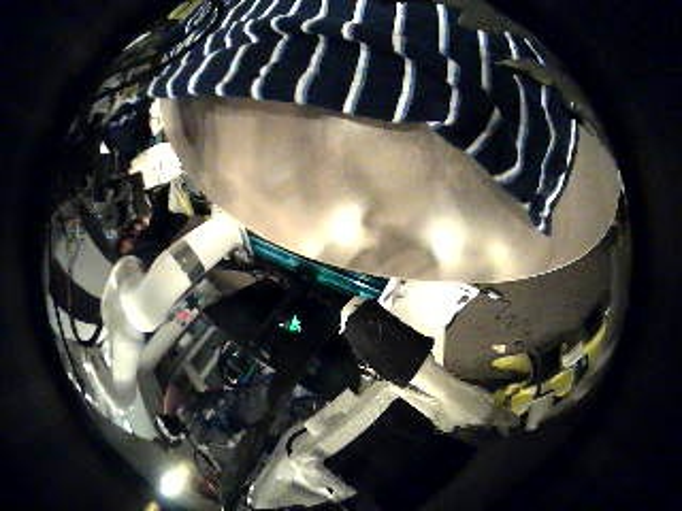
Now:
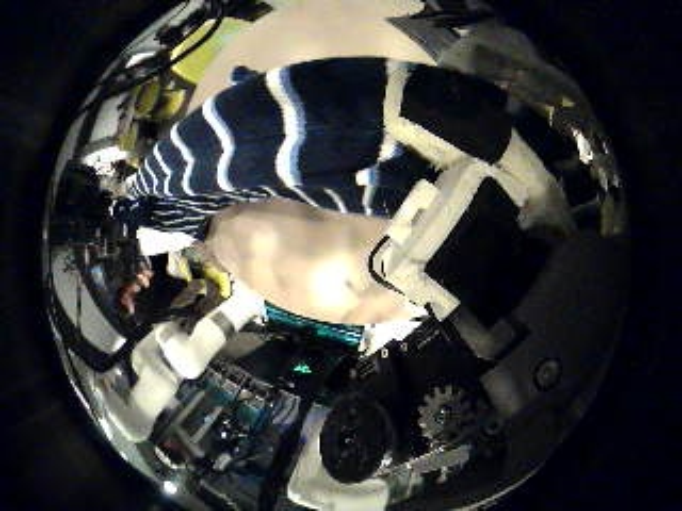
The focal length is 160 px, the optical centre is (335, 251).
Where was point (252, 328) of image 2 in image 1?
[233, 266]
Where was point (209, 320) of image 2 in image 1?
[170, 254]
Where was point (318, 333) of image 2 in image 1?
[318, 278]
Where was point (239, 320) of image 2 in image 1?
[211, 255]
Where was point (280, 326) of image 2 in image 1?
[269, 264]
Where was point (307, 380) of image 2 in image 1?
[294, 343]
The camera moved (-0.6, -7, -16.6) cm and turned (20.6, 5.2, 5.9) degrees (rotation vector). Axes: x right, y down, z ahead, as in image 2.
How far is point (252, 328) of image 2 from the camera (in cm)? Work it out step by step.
Same point in image 1: (233, 266)
Lens distortion: too large to triangulate
Depth ≈ 49.1 cm
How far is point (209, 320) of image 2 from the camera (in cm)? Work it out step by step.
Same point in image 1: (170, 254)
Lens distortion: too large to triangulate
Depth ≈ 33.8 cm
